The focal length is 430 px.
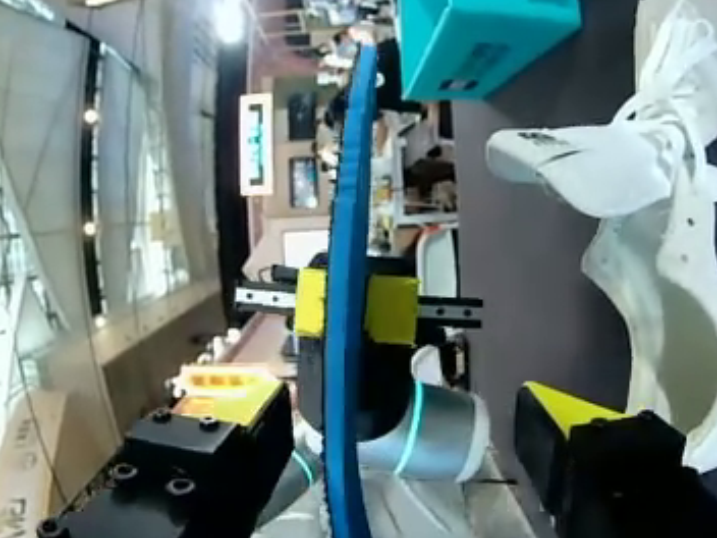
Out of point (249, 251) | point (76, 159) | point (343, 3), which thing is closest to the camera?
point (343, 3)

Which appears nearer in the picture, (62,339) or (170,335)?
(62,339)

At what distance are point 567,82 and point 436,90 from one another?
0.264 m

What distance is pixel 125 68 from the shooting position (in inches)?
200.98

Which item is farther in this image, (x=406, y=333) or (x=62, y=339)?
(x=62, y=339)

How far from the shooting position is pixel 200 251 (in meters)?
6.473

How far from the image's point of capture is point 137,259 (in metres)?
5.925

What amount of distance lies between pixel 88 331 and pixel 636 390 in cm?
602.5

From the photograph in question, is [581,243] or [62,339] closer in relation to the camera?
[581,243]

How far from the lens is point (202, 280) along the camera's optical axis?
6.586 metres

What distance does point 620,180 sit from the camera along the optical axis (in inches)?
5.65

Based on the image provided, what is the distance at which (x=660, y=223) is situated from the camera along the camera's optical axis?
0.158 meters

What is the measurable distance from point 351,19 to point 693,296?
16.732ft

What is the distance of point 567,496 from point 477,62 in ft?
1.699

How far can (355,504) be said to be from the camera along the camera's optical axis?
0.110 m

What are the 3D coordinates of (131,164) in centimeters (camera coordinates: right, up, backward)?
(-339.5, 145.3, -557.9)

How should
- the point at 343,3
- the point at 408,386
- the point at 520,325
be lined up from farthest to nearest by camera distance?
the point at 343,3 > the point at 520,325 > the point at 408,386

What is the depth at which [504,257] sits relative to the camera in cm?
66.7

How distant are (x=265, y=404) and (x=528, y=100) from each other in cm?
53.2

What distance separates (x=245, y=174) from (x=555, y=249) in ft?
20.251

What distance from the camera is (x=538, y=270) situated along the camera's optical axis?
52.9cm

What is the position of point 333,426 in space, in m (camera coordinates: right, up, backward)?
(-0.007, -0.041, -0.106)

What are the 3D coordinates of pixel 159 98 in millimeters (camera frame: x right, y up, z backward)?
(-3021, 2428, -5542)
